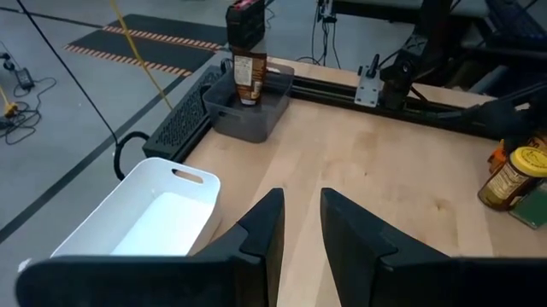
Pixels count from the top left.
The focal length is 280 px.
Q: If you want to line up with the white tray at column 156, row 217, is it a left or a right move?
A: left
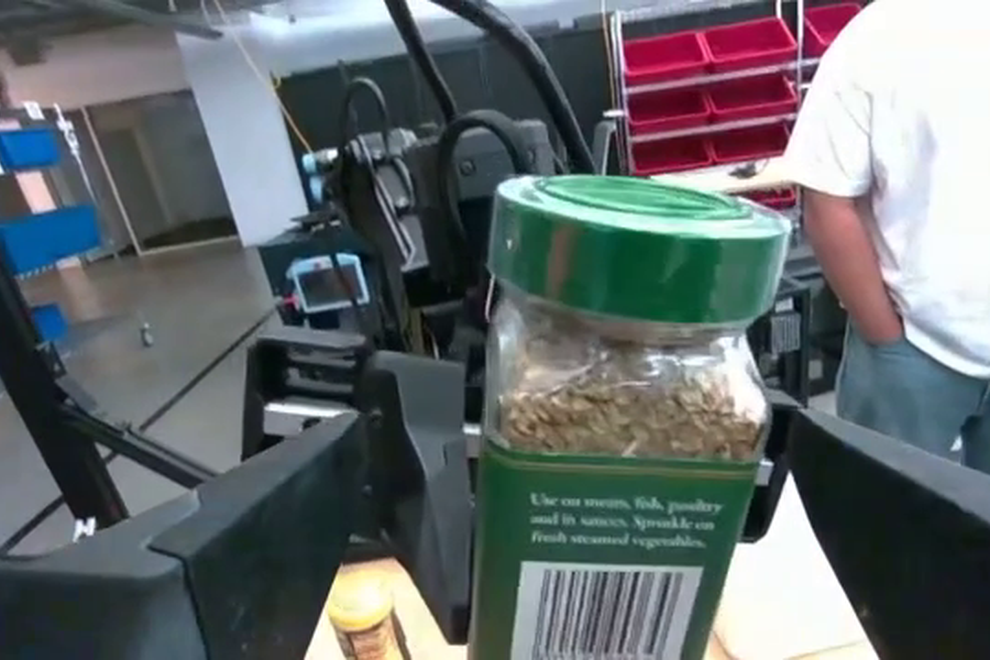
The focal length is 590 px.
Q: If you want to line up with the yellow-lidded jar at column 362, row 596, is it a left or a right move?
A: left
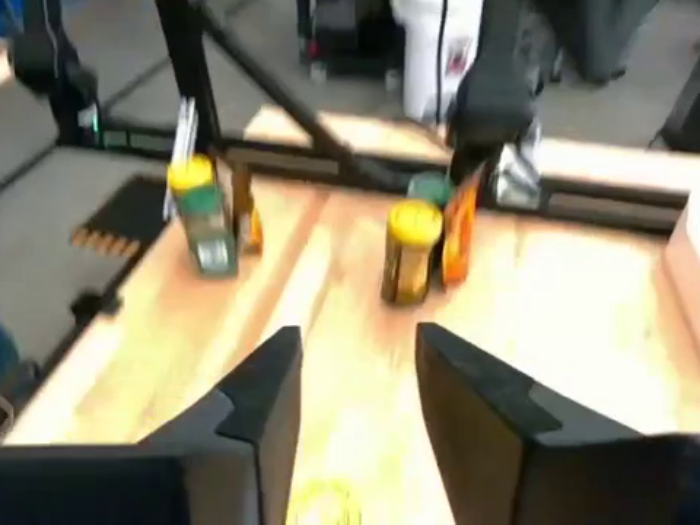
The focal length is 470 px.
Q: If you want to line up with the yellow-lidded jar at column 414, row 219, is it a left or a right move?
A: right
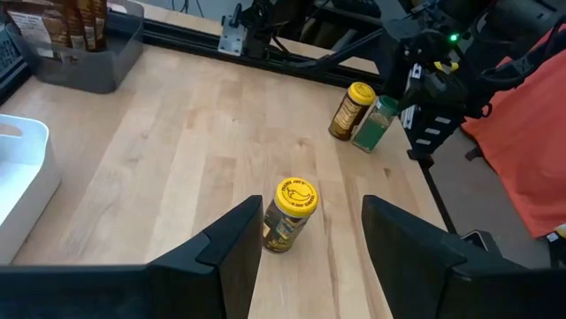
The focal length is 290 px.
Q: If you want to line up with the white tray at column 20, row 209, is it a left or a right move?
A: left
